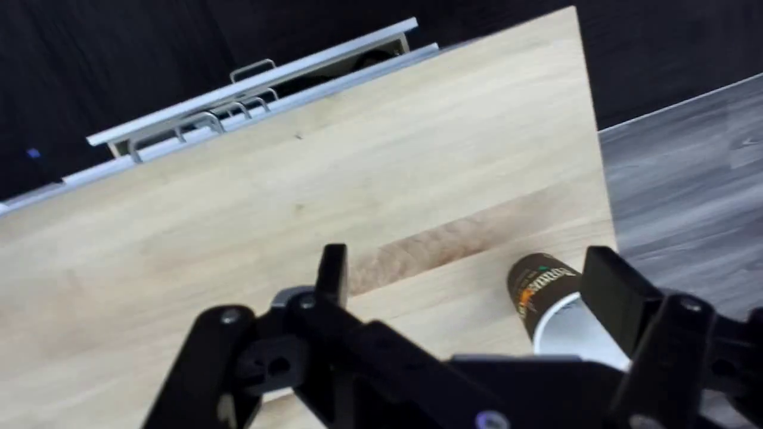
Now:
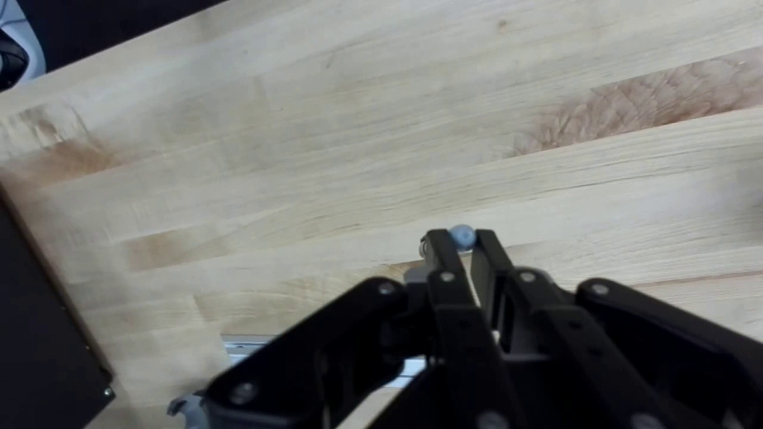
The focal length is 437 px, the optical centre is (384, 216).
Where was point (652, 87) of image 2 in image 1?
[422, 242]
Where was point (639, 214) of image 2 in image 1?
[436, 333]
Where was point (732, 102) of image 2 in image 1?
[479, 246]
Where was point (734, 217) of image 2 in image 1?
[499, 324]
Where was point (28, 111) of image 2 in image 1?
out of view
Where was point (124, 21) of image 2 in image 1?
out of view
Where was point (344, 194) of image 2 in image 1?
hidden
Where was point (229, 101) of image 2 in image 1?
[39, 293]
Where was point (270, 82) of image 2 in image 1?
[85, 271]
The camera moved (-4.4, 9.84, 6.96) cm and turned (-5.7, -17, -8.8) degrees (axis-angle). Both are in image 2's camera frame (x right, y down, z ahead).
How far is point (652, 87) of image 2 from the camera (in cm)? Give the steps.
Same point in image 1: (422, 242)
Lens distortion: small
With the camera's turn undone = (422, 242) rotated by (5.7, 17, 8.8) degrees = (558, 215)
Disparity in y = 215 - 87 = 128 px
Pixels from centre = 215 - 216 = -1 px
Depth = (focal length × move down - pixels from centre × move ahead) / disparity = (437 × 9.84 - (-1) × 6.96) / 128 = (4300.08 - (-6.96)) / 128 = 4307.04 / 128 = 33.6 cm
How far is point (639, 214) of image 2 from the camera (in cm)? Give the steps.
Same point in image 1: (436, 333)
Lens distortion: small
With the camera's turn undone = (436, 333) rotated by (5.7, 17, 8.8) degrees = (556, 312)
Disparity in y = 312 - 214 = 98 px
Pixels from centre = 312 - 216 = 96 px
Depth = (focal length × move down - pixels from centre × move ahead) / disparity = (437 × 9.84 - 96 × 6.96) / 98 = (4300.08 - 668.16) / 98 = 3631.92 / 98 = 37.1 cm
